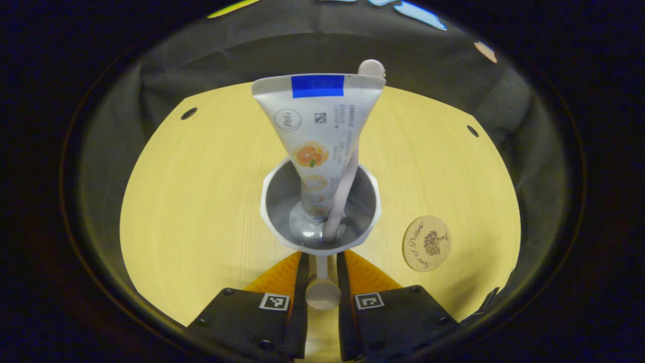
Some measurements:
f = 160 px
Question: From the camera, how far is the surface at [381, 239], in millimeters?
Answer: around 213 millimeters

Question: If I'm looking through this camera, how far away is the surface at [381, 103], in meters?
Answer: around 0.358 meters

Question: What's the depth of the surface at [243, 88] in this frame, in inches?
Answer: around 14.7 inches

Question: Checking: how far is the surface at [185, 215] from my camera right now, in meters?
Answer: around 0.207 meters

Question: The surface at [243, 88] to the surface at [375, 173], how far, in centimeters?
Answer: around 47.7 centimeters

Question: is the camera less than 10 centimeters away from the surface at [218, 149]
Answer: no

